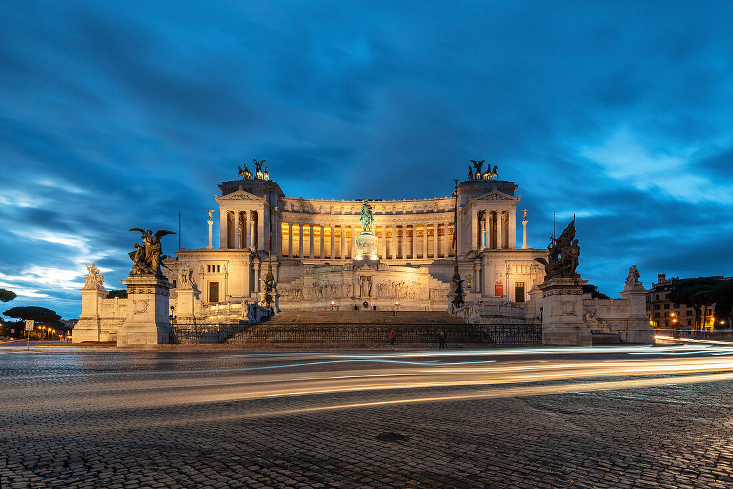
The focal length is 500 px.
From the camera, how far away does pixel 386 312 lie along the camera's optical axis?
4666 cm

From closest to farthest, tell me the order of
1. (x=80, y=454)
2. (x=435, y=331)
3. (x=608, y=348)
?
(x=80, y=454) → (x=608, y=348) → (x=435, y=331)

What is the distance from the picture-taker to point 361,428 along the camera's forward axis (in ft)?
24.4

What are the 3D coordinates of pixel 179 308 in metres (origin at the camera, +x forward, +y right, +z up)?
(42.78, -15.84, -5.39)

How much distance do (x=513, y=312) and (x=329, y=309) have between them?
2392 cm

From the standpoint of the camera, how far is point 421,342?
110 ft

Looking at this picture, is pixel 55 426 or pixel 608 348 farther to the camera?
pixel 608 348

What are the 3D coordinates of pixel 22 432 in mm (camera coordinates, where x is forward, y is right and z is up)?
(7152, -4875, -2666)

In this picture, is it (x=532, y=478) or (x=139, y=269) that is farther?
(x=139, y=269)

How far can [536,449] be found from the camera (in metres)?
6.17

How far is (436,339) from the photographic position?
113 ft

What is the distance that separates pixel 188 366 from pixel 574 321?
20.8 meters

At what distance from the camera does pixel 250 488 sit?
15.9ft

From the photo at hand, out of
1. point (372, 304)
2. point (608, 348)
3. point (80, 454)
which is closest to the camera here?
point (80, 454)

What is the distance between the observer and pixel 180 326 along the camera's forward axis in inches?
1248

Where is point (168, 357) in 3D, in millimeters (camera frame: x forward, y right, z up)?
(22500, -8804, -5033)

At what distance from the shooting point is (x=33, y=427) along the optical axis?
750 cm

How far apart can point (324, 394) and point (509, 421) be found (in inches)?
170

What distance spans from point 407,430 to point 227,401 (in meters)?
4.22

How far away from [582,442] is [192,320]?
3854 centimetres

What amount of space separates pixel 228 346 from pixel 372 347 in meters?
8.30

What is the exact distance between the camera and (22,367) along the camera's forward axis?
18328mm

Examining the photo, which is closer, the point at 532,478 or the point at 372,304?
the point at 532,478
